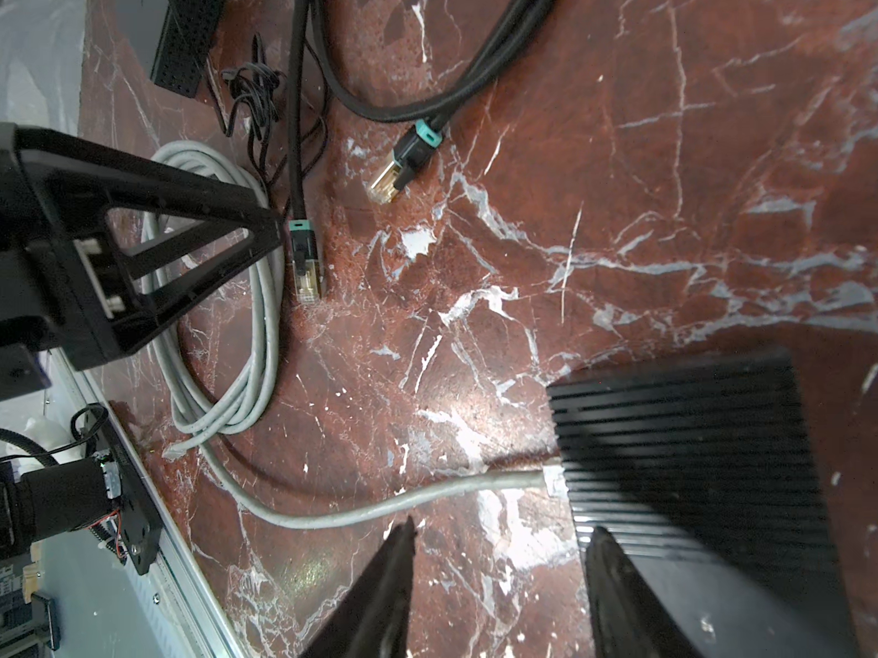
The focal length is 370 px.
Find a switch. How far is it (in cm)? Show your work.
Position in the image: (695, 454)
Edge pixels: (578, 542), (823, 495)
Span in pixels = √((823 − 578)² + (542 − 495)²) = 249 px
True span ≈ 6.5 cm
Distance = focal length × true span ÷ span in pixels = 370 × 6.5 ÷ 249 = 9.7 cm
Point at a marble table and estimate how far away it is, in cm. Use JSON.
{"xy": [724, 196], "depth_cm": 11.7}
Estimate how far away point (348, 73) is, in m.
0.202
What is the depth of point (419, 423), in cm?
18.8
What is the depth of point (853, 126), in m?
0.102
